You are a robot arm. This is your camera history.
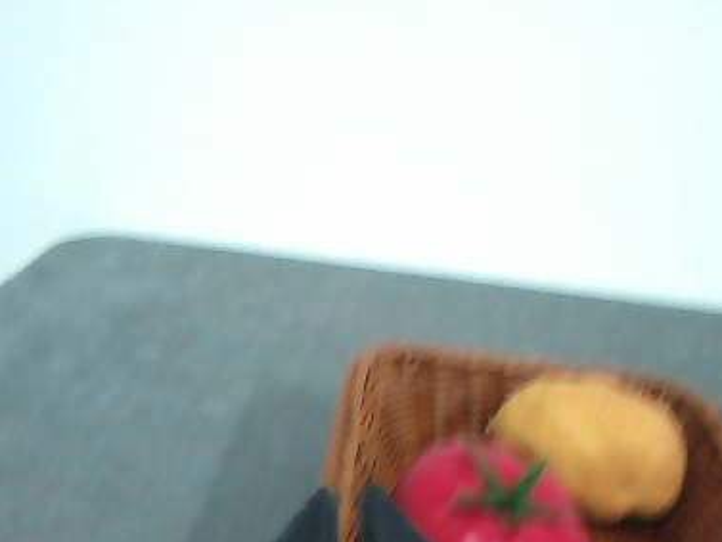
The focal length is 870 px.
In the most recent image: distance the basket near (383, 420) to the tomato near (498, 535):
6 inches.
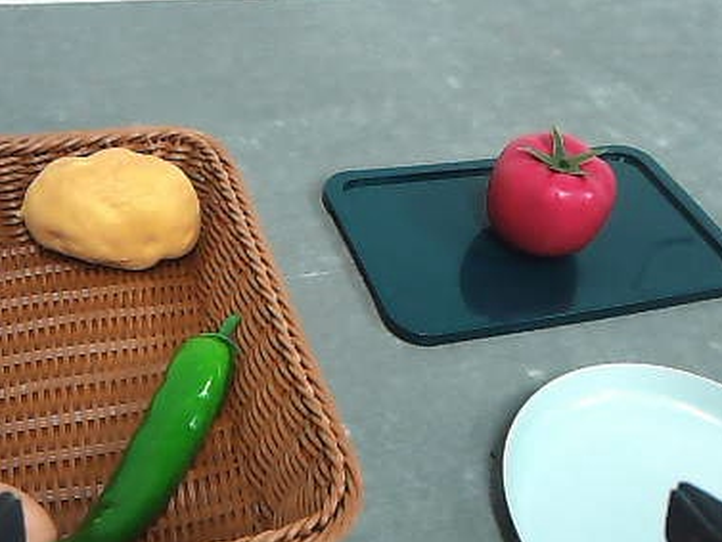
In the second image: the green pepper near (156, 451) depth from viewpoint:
15 inches.
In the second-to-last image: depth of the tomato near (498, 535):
13 inches.
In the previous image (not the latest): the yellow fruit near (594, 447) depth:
16 inches.
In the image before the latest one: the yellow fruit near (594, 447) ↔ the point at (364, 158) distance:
15 inches.
